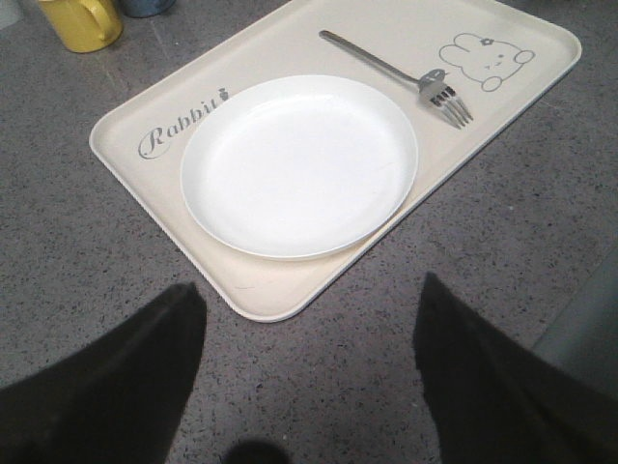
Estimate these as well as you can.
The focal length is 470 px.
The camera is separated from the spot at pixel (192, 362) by 10.8 centimetres.
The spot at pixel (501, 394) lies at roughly 7.8 centimetres from the camera.
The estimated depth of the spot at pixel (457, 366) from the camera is 9.4 centimetres.
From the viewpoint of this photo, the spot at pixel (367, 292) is 31.6 centimetres away.
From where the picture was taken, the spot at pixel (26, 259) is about 36.5 centimetres away.
